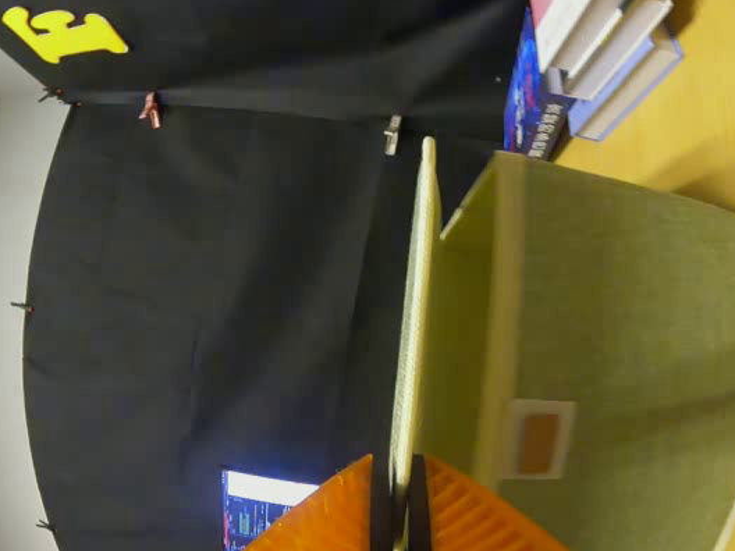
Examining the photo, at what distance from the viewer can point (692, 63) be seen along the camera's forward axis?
0.24m

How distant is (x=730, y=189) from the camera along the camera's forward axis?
0.712 ft

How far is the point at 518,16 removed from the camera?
0.66m

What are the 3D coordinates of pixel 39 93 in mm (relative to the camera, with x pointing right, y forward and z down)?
(-1258, 1255, -767)

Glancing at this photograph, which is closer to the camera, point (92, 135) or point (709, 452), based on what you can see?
point (709, 452)

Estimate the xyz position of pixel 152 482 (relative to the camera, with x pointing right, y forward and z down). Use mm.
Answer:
(-612, 1052, 657)

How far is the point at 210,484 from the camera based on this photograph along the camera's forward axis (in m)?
1.04

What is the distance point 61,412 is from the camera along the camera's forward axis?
1.11m

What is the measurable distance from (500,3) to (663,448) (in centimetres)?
80.9

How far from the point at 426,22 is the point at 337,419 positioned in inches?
39.41

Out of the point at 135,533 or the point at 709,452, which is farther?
the point at 135,533

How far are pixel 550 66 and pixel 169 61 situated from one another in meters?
1.04

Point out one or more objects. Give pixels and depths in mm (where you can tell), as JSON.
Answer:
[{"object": "lit screen", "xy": [259, 509], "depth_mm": 842}, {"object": "lid", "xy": [412, 308]}, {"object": "green box", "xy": [628, 336], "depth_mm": 158}]

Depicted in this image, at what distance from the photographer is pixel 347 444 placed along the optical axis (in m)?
1.02

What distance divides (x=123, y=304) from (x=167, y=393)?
305mm

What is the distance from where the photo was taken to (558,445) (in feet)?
0.49

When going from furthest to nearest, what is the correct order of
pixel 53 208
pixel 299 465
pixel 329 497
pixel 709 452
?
pixel 53 208, pixel 299 465, pixel 709 452, pixel 329 497

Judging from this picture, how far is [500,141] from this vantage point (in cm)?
101.5
